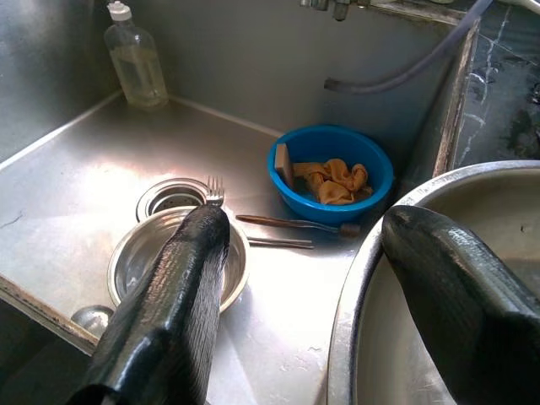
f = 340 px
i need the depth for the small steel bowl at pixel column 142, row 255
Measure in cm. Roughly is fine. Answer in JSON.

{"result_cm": 38}

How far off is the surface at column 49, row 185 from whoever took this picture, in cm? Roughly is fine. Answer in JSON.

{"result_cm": 48}

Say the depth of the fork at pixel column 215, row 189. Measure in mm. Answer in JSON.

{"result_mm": 500}

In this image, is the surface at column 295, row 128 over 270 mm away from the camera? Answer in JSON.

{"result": true}

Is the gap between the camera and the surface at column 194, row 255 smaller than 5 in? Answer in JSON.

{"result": true}

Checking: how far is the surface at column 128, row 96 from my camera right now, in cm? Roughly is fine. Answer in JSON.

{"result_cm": 60}

